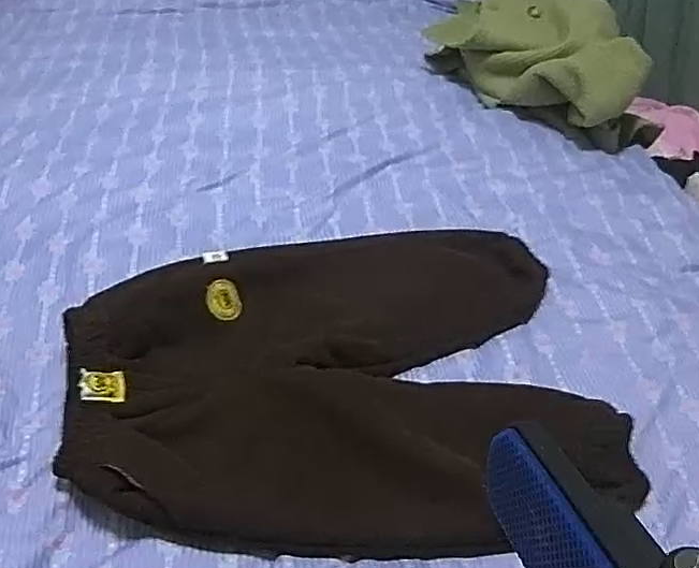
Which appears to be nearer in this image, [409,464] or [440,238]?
[409,464]

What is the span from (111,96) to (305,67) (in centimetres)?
37.6

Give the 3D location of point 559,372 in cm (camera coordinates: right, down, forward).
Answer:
(23.2, 9.6, 69.6)

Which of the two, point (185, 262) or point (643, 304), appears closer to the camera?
point (185, 262)

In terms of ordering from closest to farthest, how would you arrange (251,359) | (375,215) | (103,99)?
(251,359)
(375,215)
(103,99)

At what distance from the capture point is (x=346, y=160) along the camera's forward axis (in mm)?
967

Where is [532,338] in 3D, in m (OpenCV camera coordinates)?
(0.209, 0.063, 0.733)

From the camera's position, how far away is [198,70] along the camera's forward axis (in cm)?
116.2

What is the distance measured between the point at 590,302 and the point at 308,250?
352 mm

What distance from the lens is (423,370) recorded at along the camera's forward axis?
68.2cm

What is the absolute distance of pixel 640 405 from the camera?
26.26 inches

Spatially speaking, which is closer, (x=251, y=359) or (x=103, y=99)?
(x=251, y=359)

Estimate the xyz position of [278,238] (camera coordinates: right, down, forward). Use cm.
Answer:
(-8.7, -5.5, 81.2)

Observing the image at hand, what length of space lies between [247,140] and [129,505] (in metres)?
0.627

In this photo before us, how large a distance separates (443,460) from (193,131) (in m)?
0.657

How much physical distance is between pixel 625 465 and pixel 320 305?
0.362m

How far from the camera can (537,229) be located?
0.884 metres

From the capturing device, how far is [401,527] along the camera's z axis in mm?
530

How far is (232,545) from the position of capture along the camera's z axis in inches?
20.13

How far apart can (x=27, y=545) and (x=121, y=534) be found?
0.272 ft

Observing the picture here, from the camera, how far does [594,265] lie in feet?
2.754

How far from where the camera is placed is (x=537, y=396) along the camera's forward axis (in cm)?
63.8

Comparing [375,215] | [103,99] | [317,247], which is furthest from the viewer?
[103,99]
